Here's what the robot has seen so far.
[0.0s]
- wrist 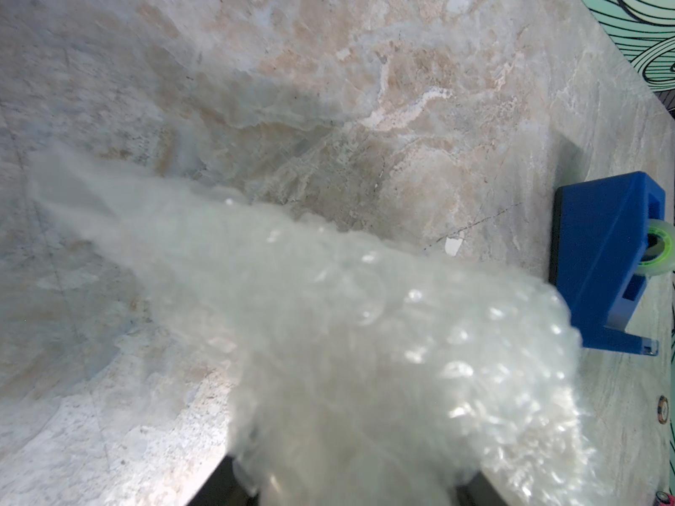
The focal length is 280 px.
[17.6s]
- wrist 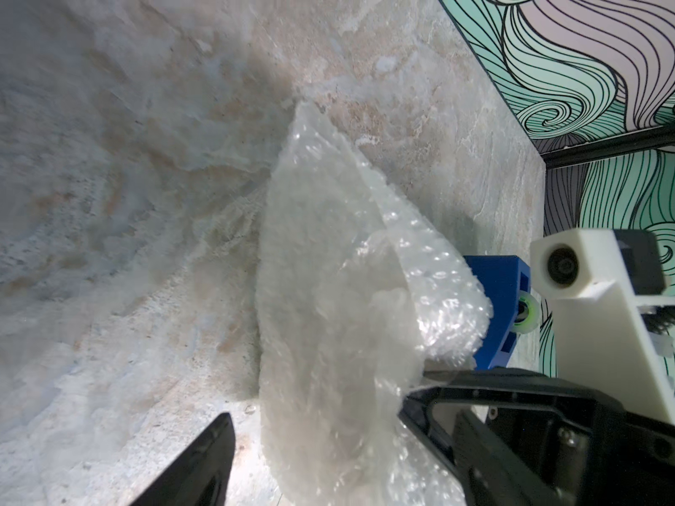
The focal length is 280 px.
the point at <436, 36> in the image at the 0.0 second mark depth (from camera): 217 mm
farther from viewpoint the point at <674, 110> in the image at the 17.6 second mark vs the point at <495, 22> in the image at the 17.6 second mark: the point at <674, 110> in the image at the 17.6 second mark
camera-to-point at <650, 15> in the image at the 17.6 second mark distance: 370 mm
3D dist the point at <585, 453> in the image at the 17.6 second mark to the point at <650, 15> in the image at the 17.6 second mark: 555 mm
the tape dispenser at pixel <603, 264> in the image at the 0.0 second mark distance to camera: 252 mm
